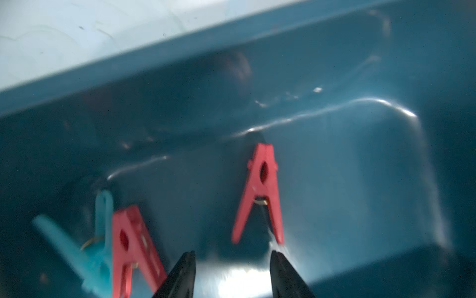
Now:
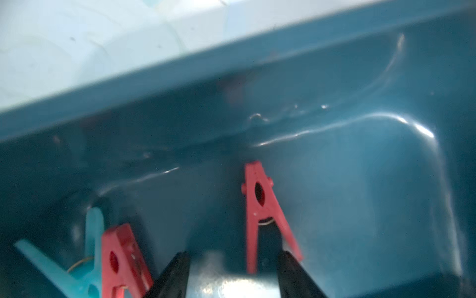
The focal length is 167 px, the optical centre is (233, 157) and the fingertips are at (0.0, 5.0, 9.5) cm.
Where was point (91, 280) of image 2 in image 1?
[102, 258]
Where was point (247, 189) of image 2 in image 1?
[253, 165]
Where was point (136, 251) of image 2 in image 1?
[144, 231]
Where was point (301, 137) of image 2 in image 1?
[297, 121]
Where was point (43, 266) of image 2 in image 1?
[58, 242]
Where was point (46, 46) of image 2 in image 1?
[55, 34]
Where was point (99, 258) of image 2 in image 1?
[109, 237]
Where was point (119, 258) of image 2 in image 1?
[129, 237]
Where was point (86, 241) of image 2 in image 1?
[96, 221]
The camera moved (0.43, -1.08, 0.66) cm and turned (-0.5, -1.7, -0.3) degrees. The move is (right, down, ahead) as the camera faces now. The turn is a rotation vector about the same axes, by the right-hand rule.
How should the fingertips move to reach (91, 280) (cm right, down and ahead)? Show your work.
Match in image 1: (102, 258)
Lens distortion: small
Corrected for the turn = (102, 258) rotated by (0.5, 1.7, 0.3) degrees = (110, 253)
Shift in y = 253 - 280 = -27 px
Pixels from centre = 253 - 157 = 96 px
Depth = (focal length * move down - pixels from centre * move ahead) / shift = (167 * (-1.08) - 96 * 0.66) / (-27) = (-180.36 - 63.36) / (-27) = -243.72 / (-27) = 9.0 cm
Right of the camera ~ -7.7 cm
Down from the camera ~ 6.2 cm
Offset = (right, down, depth) - fingertips = (-7.7, 6.2, 9.0) - (0.0, 5.0, 9.5) = (-7.7, 1.2, -0.5) cm
Between the fingers? no
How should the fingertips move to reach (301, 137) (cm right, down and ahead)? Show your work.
Match in image 1: (297, 121)
Lens distortion: small
Corrected for the turn = (297, 121) rotated by (0.5, 1.7, 0.3) degrees = (303, 119)
Shift in y = 119 - 137 = -18 px
Pixels from centre = 119 - 157 = -38 px
Depth = (focal length * move down - pixels from centre * move ahead) / shift = (167 * (-1.08) - (-38) * 0.66) / (-18) = (-180.36 - (-25.08)) / (-18) = -155.28 / (-18) = 8.6 cm
Right of the camera = (x - centre x) * depth / focal length = (301 - 233) * 8.6 / 167 = 3.5 cm
Down from the camera = (y - centre y) * depth / focal length = (137 - 157) * 8.6 / 167 = -1.0 cm
Offset = (right, down, depth) - fingertips = (3.5, -1.0, 8.6) - (0.0, 5.0, 9.5) = (3.5, -6.0, -0.9) cm
Between the fingers? no
